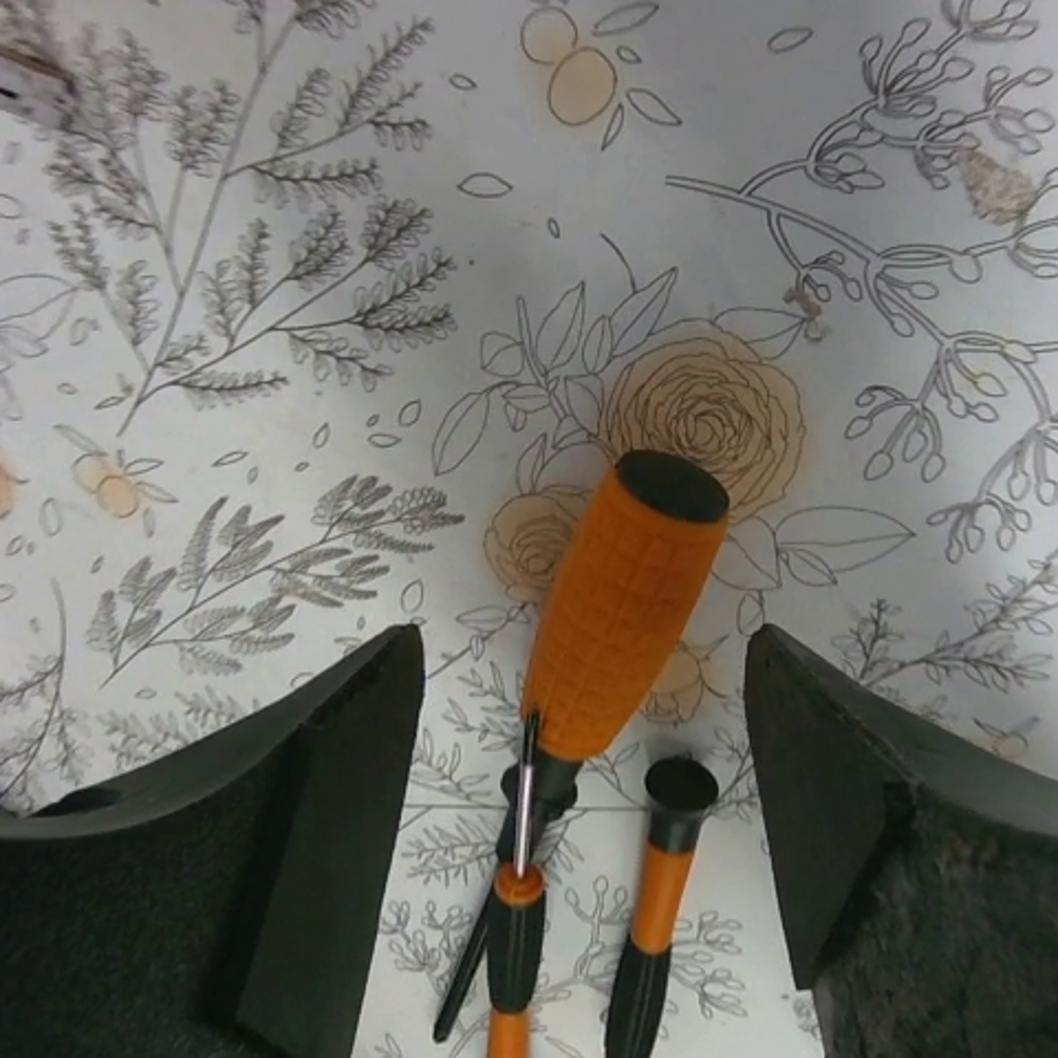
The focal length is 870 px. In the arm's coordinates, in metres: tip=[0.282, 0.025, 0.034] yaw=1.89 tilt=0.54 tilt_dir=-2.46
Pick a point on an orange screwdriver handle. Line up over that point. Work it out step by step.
Orange screwdriver handle: pixel (638, 560)
Spot straight below the gripper: (590, 627)
Offset right in the picture: about 0.009 m
Offset up in the picture: about 0.014 m
Picture right, in the arm's axes = (cos(yaw), sin(yaw)) = (cos(1.89), sin(1.89)) = (-0.314, 0.949)
Picture up, in the arm's axes = (-sin(yaw), cos(yaw)) = (-0.949, -0.314)
Move = offset right * picture right + offset up * picture up = 0.009 * (-0.314, 0.949) + 0.014 * (-0.949, -0.314) = (-0.016, 0.004) m
Target = tip + move = (0.282, 0.025) + (-0.016, 0.004) = (0.266, 0.029) m
Distance to move = sqrt((-0.016)^2 + 0.004^2) = 0.016 m
Lined up before moving (within 0.02 m)? 0.016 < 0.02, so yes
